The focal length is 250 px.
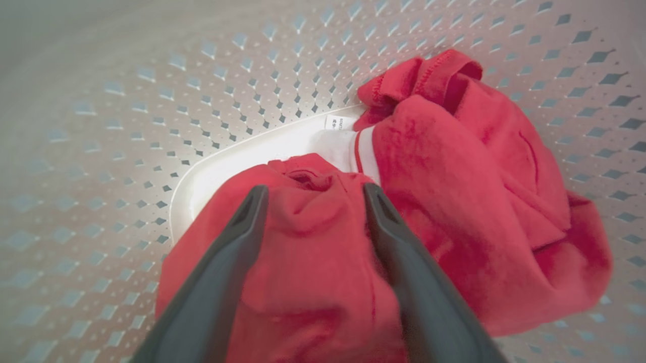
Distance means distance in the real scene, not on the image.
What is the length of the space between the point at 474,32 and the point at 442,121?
0.061 meters

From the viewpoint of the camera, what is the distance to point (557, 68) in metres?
0.125

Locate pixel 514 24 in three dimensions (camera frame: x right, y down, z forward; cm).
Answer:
(9.7, -7.7, 12.1)

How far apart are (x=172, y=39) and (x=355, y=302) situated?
99 mm

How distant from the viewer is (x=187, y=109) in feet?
0.371

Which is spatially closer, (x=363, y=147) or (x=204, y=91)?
(x=204, y=91)

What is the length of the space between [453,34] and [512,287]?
0.419 ft

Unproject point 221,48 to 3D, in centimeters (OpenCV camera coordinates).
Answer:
(-3.8, -4.8, 9.1)

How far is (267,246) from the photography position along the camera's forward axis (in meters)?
0.089

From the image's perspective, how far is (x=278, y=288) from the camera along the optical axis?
3.09 inches

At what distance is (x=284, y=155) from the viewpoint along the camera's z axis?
19.0 cm

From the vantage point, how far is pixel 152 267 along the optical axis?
146mm

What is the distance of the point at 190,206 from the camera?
180 millimetres

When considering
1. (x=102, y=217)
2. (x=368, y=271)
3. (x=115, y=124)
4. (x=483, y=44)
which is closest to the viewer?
(x=368, y=271)

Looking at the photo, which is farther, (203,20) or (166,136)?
(166,136)

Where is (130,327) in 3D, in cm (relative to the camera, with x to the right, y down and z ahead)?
(-9.8, 7.8, 12.0)

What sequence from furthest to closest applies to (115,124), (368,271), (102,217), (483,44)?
(483,44)
(102,217)
(115,124)
(368,271)

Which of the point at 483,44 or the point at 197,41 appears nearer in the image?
the point at 197,41

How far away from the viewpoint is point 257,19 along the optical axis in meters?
0.087

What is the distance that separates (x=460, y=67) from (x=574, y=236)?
0.105m

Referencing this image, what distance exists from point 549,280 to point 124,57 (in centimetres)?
17.9

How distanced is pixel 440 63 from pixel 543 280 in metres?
0.120

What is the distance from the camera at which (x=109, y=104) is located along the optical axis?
8.6 cm
